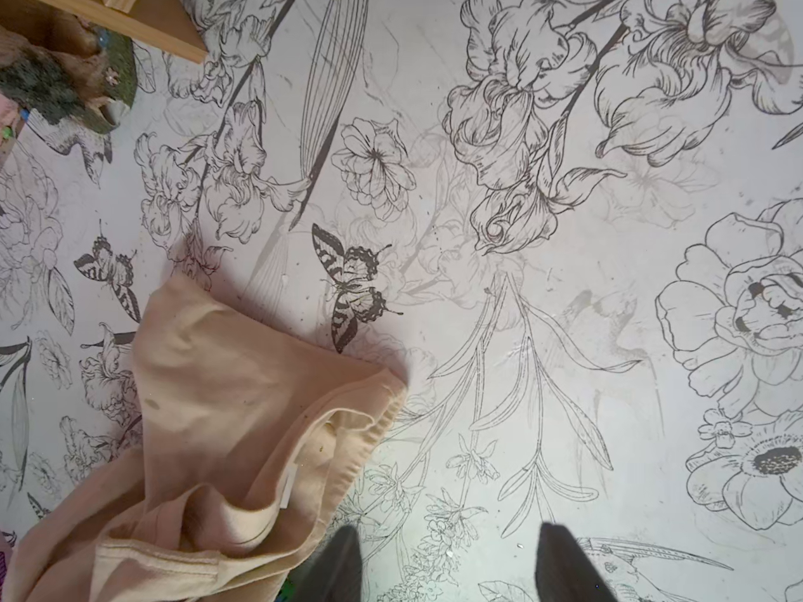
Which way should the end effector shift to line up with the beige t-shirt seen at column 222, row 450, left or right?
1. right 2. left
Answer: 2.
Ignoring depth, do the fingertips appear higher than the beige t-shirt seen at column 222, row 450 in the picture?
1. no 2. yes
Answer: 1.
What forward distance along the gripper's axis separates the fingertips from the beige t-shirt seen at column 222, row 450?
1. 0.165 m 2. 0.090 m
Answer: 1.
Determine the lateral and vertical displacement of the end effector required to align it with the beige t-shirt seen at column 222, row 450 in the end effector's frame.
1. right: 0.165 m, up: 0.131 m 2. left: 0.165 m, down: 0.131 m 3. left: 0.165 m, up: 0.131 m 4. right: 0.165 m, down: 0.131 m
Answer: 2.
